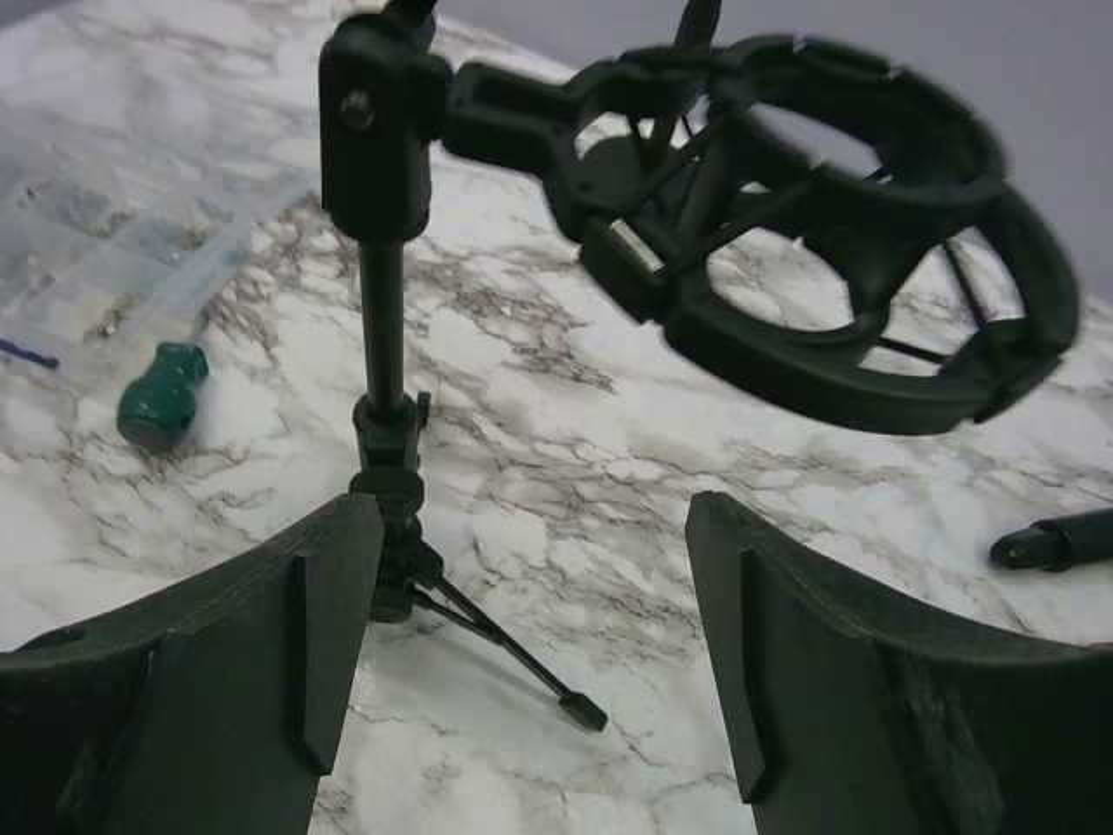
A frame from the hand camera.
approx. length of the green handle seen at (x=157, y=413) (inches): 2.4
width across the green handle seen at (x=157, y=413) (inches): 1.3
nearer the camera, the tripod leg seen at (x=578, y=705) or the clip stand seen at (x=385, y=87): clip stand
estimated depth of the green handle seen at (x=157, y=413) (inches): 13.0
